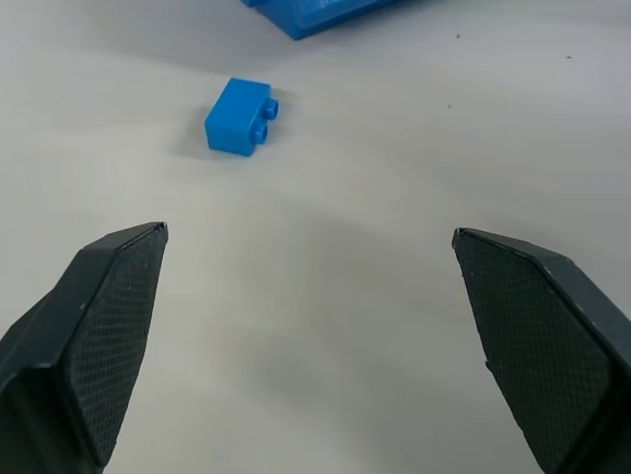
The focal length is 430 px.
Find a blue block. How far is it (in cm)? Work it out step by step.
Pixel: (241, 117)
Edges: (214, 105), (267, 129)
Span in pixels = √((267 - 214)² + (129 - 105)²) = 58 px
Actual span ≈ 2.6 cm
Distance = focal length × actual span / span in pixels = 430 × 2.6 / 58 = 19.3 cm
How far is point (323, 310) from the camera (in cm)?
13.2
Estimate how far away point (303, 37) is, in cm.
24.1
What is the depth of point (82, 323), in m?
0.061
